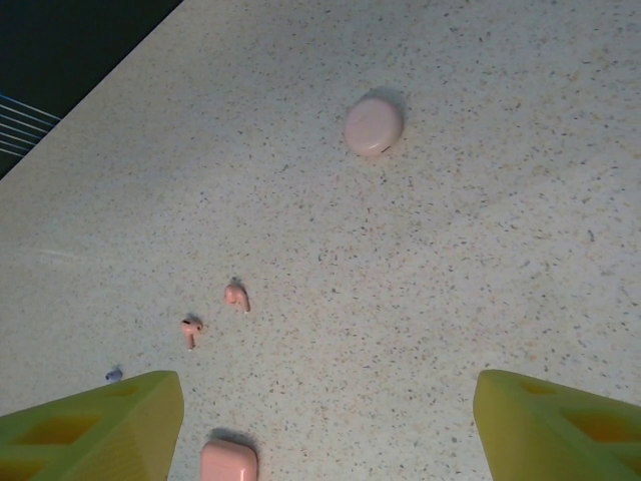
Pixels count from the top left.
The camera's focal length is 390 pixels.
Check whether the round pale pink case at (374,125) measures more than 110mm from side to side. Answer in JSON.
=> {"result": false}
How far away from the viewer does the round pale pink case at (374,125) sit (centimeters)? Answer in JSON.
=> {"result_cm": 31.8}
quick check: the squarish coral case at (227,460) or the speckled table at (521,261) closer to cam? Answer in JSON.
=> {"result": "speckled table"}
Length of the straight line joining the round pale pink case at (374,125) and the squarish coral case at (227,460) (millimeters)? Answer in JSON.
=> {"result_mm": 316}
